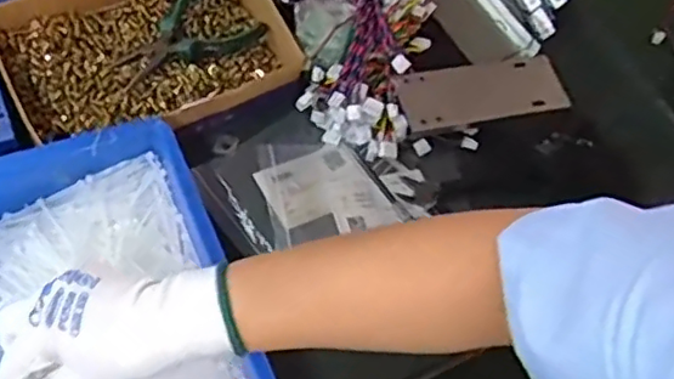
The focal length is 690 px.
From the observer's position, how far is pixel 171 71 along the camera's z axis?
25.80 inches

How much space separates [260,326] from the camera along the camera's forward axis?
1.295 feet

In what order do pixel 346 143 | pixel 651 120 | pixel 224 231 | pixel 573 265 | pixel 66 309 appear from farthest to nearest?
pixel 651 120
pixel 346 143
pixel 224 231
pixel 66 309
pixel 573 265

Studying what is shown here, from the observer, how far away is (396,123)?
674 mm

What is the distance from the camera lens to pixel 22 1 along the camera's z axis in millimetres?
630

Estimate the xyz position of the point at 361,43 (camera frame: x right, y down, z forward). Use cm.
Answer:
(1.8, -14.0, 68.0)

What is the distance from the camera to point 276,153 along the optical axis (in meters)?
0.653

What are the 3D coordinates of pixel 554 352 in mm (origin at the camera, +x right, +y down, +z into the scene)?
(91, 71, 314)

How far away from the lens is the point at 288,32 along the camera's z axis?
0.658 m

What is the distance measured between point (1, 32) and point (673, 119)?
70.7 centimetres

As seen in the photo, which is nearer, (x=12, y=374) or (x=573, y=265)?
(x=573, y=265)

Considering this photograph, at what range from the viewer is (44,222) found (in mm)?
543

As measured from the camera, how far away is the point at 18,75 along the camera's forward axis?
619 mm

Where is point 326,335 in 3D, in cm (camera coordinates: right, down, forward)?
(-0.9, 8.5, 40.1)

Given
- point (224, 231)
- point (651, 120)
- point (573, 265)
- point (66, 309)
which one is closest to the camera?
point (573, 265)

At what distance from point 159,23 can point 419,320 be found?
1.422 ft

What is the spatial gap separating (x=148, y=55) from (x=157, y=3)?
0.222 ft

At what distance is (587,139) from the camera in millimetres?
722

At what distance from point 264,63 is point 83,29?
18.4 centimetres

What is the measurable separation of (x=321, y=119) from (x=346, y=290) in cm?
31.1

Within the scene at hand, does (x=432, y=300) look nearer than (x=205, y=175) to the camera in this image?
Yes

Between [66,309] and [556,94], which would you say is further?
[556,94]

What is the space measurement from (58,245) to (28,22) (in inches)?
9.76
